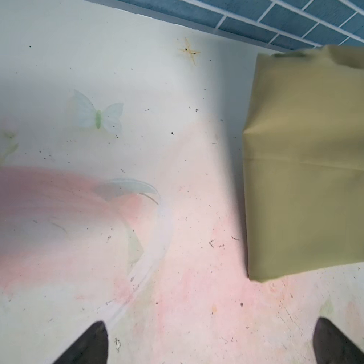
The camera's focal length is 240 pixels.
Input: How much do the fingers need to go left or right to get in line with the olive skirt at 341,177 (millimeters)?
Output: right: 120 mm
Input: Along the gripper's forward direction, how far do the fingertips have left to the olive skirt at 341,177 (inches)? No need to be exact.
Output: around 5 in
